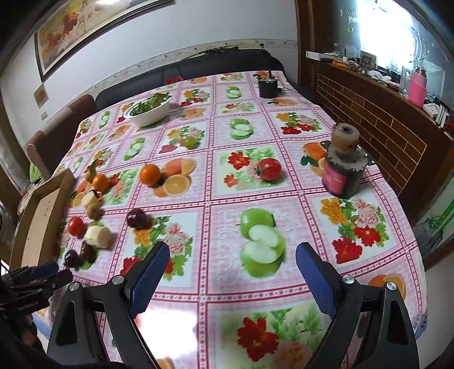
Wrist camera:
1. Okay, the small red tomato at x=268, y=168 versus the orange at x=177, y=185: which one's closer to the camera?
The small red tomato.
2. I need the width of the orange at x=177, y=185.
4.3 centimetres.
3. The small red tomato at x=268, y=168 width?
3.5 centimetres.
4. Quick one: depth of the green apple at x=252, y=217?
20.5 centimetres.
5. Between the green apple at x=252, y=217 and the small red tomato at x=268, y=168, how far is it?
6.8 centimetres.
